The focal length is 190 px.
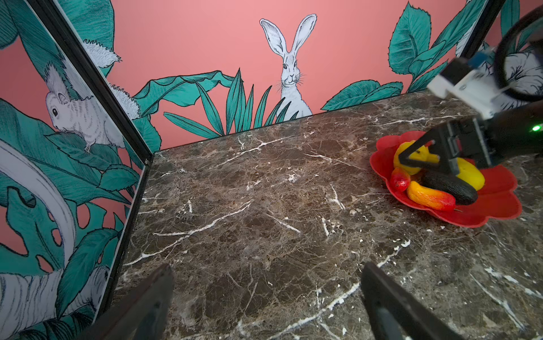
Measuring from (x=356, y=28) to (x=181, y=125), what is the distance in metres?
0.62

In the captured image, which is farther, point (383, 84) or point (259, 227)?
point (383, 84)

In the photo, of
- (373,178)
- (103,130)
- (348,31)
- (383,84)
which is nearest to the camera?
(373,178)

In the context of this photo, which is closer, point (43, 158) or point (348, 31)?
point (43, 158)

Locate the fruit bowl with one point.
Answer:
[499, 206]

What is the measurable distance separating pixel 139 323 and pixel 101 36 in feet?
2.04

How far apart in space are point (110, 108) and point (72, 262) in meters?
0.37

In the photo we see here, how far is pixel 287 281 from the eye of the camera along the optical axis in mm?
334

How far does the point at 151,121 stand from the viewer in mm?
604

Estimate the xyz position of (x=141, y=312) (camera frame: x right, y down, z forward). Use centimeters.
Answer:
(-4.6, 5.1, 7.1)

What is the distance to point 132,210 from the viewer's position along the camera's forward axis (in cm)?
52.3

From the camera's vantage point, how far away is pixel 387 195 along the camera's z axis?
433mm

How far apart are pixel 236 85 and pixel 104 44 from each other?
0.33 m

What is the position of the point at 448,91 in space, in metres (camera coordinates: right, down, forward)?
(0.268, -0.099, 0.279)

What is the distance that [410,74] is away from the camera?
2.376 feet

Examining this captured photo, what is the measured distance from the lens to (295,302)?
1.022ft

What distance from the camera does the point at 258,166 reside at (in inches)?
21.18

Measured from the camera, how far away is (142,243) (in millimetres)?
414

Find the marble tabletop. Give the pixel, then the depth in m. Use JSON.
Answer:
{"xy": [264, 206], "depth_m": 0.447}
